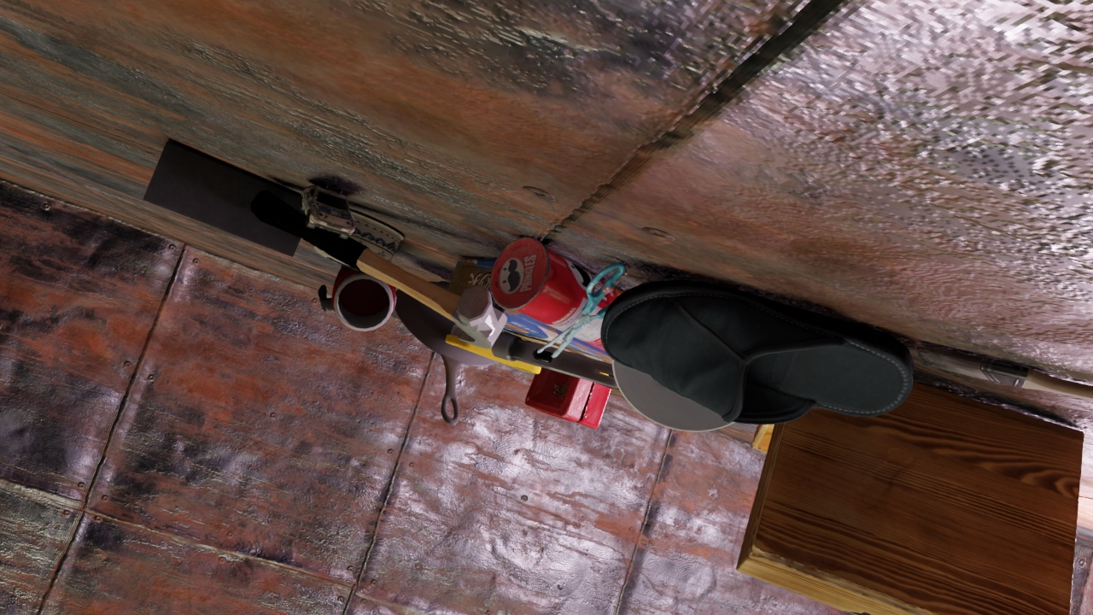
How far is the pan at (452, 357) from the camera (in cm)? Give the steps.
Edge pixels: (398, 289), (457, 421)
Physical span across the view ≈ 21.4 cm
Span in pixels = √((457 − 398)² + (421 − 289)²) = 145 px
Focal length ≈ 780 px
Distance from the camera = focal length × physical span ÷ span in pixels = 780 × 21.4 ÷ 145 = 115.1 cm
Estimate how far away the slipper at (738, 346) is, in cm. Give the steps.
Edge pixels: (609, 356), (911, 356)
Physical span across the view ≈ 25.5 cm
Span in pixels = 911 − 609 = 302 px
Distance from the camera = focal length × physical span ÷ span in pixels = 780 × 25.5 ÷ 302 = 65.9 cm
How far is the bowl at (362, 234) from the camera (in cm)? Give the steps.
Edge pixels: (312, 248), (398, 250)
Physical span across the view ≈ 10.8 cm
Span in pixels = √((398 − 312)² + (250 − 248)²) = 86 px
Distance from the camera = focal length × physical span ÷ span in pixels = 780 × 10.8 ÷ 86 = 98.0 cm
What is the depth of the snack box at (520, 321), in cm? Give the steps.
Edge pixels: (452, 271), (603, 314)
Physical span across the view ≈ 19.9 cm
Span in pixels = √((603 − 452)² + (314 − 271)²) = 157 px
Distance from the camera = focal length × physical span ÷ span in pixels = 780 × 19.9 ÷ 157 = 98.9 cm
